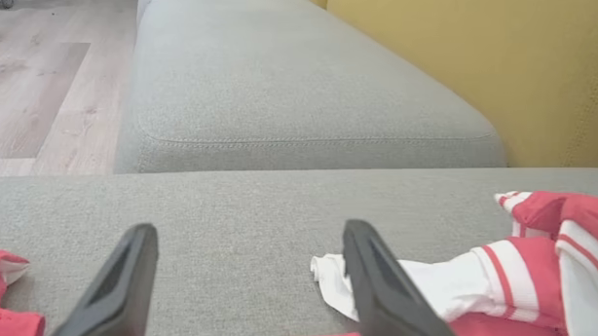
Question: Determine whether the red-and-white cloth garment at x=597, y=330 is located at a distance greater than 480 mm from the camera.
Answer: no

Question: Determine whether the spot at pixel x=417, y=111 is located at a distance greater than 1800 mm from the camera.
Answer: no

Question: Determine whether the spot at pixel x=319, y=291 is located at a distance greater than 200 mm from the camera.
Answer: yes

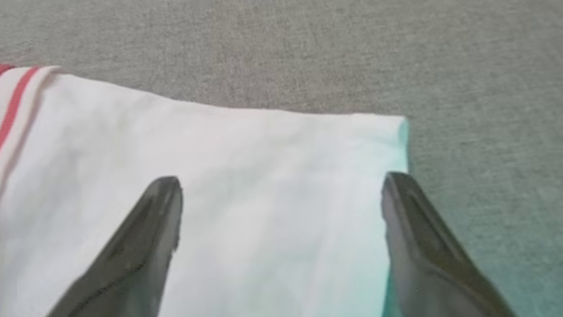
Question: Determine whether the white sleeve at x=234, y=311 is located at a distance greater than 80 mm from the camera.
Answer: yes

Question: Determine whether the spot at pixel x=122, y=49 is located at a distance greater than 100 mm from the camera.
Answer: yes

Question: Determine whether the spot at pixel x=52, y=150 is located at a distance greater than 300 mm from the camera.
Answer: no

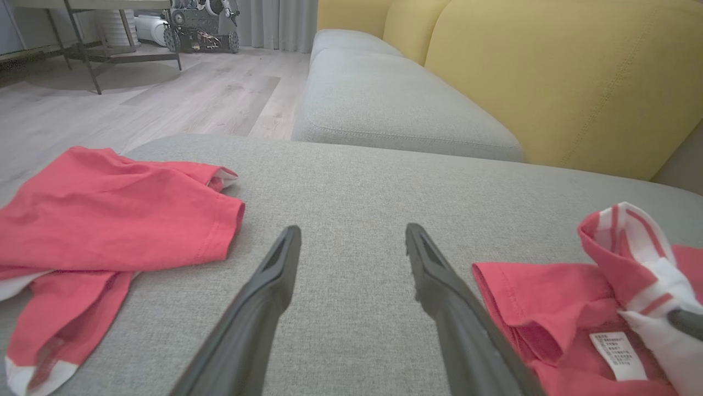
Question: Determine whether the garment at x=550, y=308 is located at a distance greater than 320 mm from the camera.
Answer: no

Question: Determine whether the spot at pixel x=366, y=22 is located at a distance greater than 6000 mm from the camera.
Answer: no

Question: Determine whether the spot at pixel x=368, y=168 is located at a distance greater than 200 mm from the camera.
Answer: yes

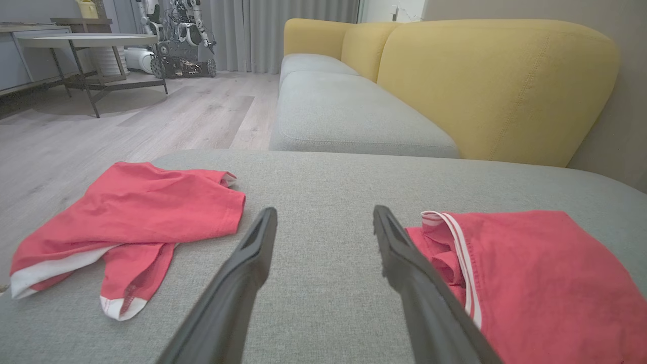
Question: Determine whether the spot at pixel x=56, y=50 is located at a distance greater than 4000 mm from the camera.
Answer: no

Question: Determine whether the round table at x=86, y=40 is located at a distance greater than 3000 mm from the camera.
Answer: no

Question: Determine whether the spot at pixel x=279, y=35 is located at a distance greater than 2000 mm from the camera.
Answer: yes

